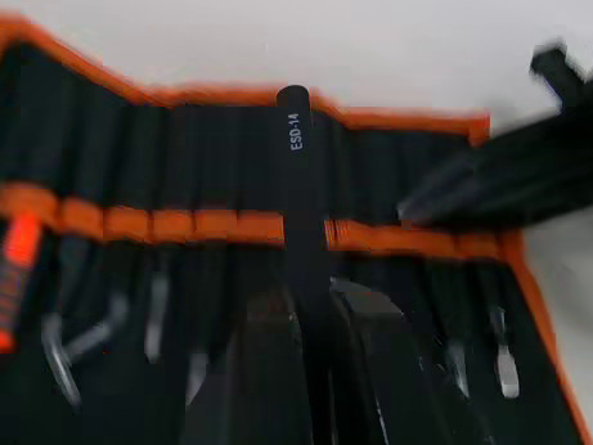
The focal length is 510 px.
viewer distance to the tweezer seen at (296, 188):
107 mm
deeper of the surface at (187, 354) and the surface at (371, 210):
the surface at (371, 210)
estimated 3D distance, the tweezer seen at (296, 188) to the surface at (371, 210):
93 mm
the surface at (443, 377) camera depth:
66 mm
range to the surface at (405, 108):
238 mm
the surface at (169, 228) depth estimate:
173 mm
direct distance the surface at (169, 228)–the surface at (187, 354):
45 mm
